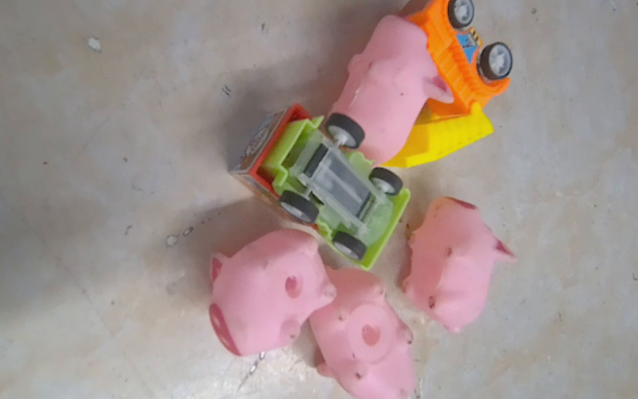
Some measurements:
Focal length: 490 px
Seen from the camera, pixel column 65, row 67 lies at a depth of 13.4 cm.
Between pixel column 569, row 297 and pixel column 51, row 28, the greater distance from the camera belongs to pixel column 569, row 297.
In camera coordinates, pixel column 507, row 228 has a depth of 24.2 cm.
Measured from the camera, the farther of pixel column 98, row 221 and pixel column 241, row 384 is pixel column 241, row 384.
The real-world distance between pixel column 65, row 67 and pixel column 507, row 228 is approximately 19.8 cm.
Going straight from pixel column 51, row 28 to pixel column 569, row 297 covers 26.0 cm.
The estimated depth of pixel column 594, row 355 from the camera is 28.4 cm.
